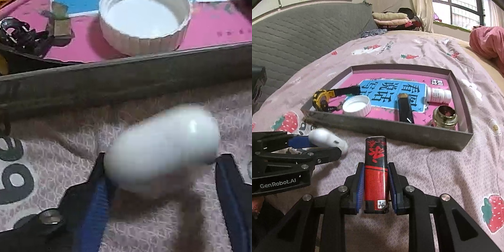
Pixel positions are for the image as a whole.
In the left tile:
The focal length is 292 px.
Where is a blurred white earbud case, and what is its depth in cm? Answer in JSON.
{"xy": [164, 154], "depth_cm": 10.4}
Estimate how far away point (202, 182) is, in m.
0.140
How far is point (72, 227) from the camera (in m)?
0.076
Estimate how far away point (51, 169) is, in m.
0.127
